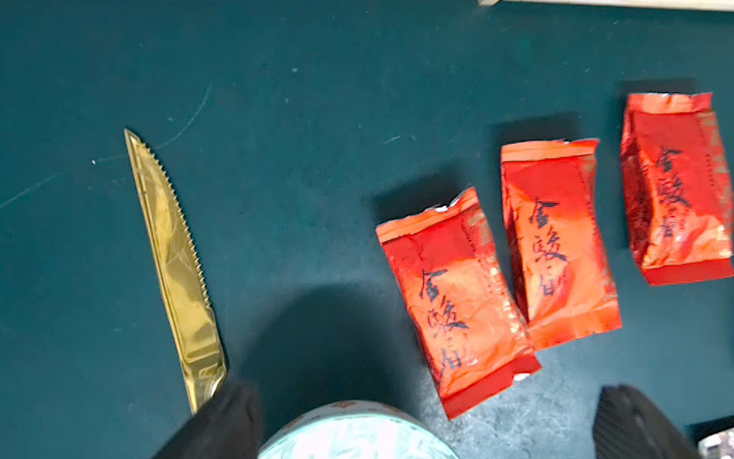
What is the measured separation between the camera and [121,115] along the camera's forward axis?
0.245 m

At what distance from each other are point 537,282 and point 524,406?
73 millimetres

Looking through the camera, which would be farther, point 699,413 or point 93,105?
point 699,413

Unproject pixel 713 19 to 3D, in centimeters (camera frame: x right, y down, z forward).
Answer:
(21.4, -12.0, 26.5)

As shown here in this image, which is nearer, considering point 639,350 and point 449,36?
point 449,36

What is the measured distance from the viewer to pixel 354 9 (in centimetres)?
24.6

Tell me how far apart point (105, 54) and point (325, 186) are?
118mm

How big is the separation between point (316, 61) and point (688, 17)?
225mm

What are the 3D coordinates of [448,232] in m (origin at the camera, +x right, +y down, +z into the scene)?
(0.042, 0.000, 0.249)

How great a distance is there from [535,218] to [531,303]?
42 mm

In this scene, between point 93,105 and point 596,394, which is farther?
point 596,394

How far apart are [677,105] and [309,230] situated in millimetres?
218

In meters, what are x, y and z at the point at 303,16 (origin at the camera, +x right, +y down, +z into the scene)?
(-0.032, -0.102, 0.244)

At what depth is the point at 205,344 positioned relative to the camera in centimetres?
26.3

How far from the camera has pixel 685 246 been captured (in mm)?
260

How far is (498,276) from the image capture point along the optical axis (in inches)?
9.75

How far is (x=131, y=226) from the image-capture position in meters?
0.254

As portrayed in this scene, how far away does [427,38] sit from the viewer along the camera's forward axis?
0.251m

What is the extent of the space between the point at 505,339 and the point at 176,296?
0.162 meters

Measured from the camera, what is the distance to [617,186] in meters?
0.275

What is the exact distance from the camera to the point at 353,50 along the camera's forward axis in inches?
9.81
